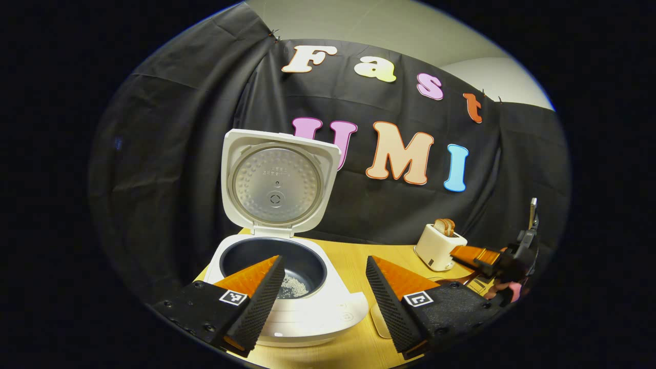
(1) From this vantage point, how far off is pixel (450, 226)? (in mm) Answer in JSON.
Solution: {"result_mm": 503}
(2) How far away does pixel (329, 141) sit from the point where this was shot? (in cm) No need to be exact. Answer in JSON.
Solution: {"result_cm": 73}
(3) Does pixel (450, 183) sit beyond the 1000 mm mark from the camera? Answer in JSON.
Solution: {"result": false}
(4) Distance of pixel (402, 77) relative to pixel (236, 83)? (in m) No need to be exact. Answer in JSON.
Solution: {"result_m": 0.85}
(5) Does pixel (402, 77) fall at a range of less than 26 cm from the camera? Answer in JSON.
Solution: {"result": false}
